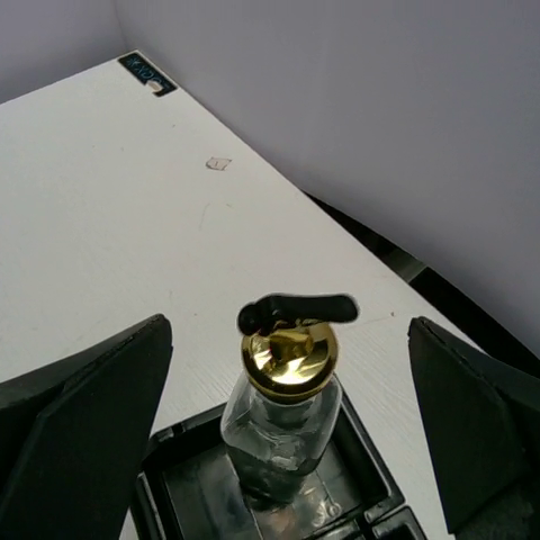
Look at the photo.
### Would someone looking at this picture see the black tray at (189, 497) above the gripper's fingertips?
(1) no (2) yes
1

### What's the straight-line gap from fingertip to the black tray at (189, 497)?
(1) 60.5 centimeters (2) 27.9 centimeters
2

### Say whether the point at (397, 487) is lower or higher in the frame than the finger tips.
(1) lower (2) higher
1

